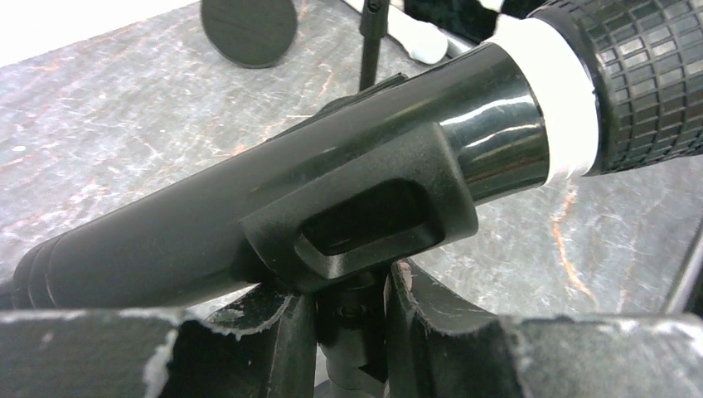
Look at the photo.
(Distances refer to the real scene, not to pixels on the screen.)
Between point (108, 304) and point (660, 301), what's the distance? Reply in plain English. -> It comes to 423 mm.
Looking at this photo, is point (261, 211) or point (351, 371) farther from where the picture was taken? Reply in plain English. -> Point (351, 371).
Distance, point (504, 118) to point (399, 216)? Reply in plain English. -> My estimate is 27 mm.
